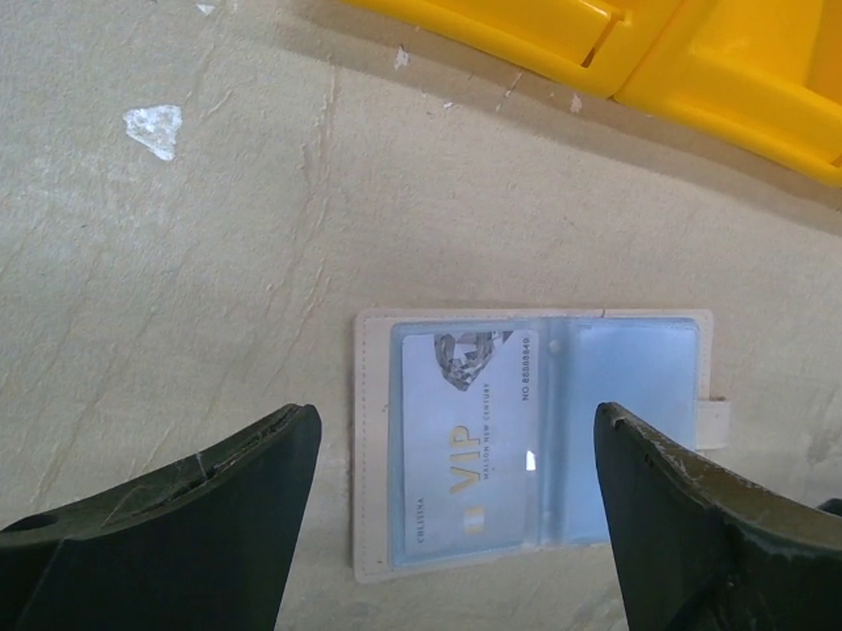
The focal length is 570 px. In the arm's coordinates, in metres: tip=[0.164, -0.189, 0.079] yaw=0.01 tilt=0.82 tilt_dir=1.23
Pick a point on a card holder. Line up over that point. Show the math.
Card holder: pixel (484, 384)
Going straight down, the gripper lands at: (400, 376)
Error right in the image ≈ 0.034 m
Error up in the image ≈ -0.005 m
Image right, in the arm's axes = (cos(yaw), sin(yaw)) = (cos(0.01), sin(0.01)) = (1.000, 0.010)
Image up, in the arm's axes = (-sin(yaw), cos(yaw)) = (-0.010, 1.000)
Move = error right × image right + error up × image up = 0.034 × (1.000, 0.010) + (-0.005) × (-0.010, 1.000) = (0.034, -0.005) m
Target = tip + move = (0.164, -0.189) + (0.034, -0.005) = (0.198, -0.194) m
Distance to move = √(0.034² + (-0.005)²) = 0.034 m
Lined up before moving (within 0.02 m)? 0.034 ≥ 0.02, so no
